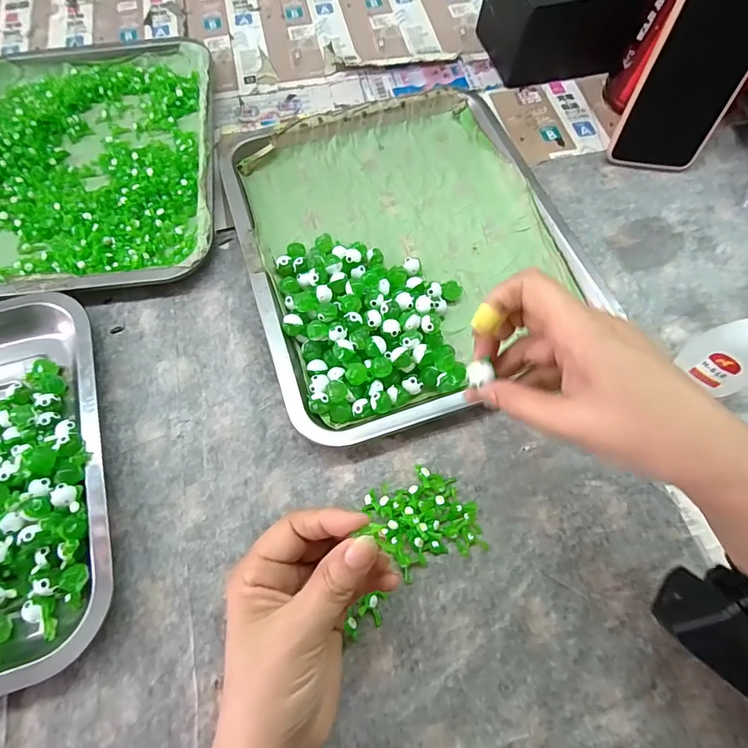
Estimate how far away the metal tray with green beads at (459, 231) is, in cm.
35.6
